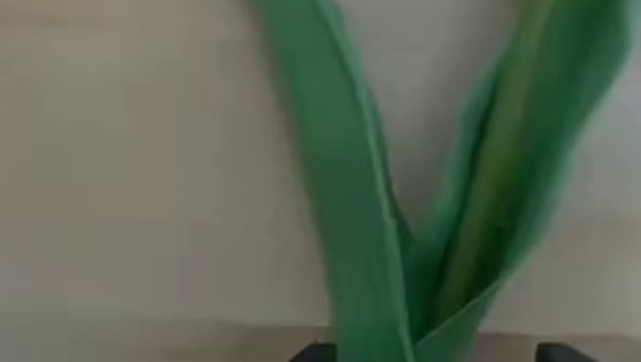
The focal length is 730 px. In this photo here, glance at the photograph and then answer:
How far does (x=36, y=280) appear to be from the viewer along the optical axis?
4.72 inches

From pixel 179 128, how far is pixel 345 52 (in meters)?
0.03

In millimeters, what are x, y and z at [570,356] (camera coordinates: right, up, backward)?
(35, -24, -96)

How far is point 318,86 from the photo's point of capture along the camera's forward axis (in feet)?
0.36

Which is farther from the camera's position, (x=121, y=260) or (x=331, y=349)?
(x=121, y=260)

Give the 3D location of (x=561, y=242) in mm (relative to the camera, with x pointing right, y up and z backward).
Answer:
(40, -10, -117)

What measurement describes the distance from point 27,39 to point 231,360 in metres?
0.06

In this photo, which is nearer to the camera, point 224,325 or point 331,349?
point 331,349

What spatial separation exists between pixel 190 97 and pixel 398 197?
1.40 inches

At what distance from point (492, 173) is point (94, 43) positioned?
0.206 ft

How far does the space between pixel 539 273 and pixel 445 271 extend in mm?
17

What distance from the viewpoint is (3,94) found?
0.12m

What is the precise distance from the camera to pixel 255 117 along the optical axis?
0.11 m

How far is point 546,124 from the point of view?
11.1 cm

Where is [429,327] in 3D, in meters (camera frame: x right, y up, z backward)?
(0.018, -0.024, -0.117)

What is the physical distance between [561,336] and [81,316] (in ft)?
0.26

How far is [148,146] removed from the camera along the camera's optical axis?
11.6 centimetres

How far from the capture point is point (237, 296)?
0.392ft

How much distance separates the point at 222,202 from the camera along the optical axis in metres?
0.12

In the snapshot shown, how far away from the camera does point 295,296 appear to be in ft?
0.39
